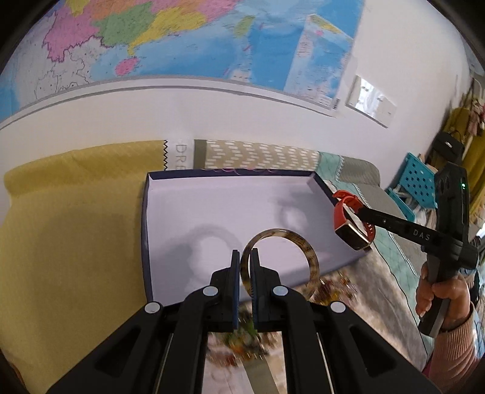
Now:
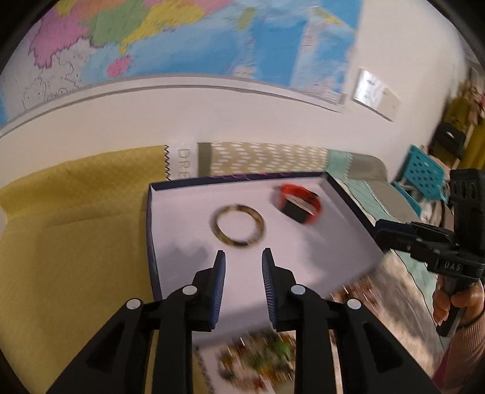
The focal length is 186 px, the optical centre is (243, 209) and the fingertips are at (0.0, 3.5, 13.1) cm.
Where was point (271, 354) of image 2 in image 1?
[244, 333]
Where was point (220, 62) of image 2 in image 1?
[218, 66]
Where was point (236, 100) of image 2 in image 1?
[232, 102]
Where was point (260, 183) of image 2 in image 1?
[250, 178]
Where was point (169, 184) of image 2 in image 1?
[165, 173]
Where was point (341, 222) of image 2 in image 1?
[325, 219]
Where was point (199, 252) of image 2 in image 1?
[190, 238]
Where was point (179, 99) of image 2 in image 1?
[179, 99]
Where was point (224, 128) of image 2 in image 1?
[219, 127]
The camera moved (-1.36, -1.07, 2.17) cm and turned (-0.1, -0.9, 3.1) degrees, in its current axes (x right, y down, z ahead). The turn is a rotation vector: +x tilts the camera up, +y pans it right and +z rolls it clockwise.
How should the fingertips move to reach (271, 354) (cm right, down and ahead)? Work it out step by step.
Same point in image 1: (244, 333)
Lens distortion: too large to triangulate
Depth ≈ 12.8 cm
Right of the camera ≈ 2.6 cm
Down from the camera ≈ 13.0 cm
From the fingertips = (right, down, depth) - fingertips = (2.6, 13.0, 12.8) - (0.0, 3.5, 13.1) = (2.6, 9.5, -0.3) cm
If I closed now, would that point be between the fingertips? no
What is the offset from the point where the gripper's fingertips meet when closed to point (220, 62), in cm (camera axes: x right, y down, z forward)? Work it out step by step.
Same point in image 1: (218, 66)
Lens distortion: too large to triangulate
Depth ≈ 20.7 cm
Right of the camera ≈ -3.3 cm
Down from the camera ≈ -21.4 cm
From the fingertips = (right, down, depth) - fingertips = (-3.3, -21.4, 20.7) - (0.0, 3.5, 13.1) = (-3.3, -24.9, 7.6) cm
If I closed now, would that point be between the fingertips? no
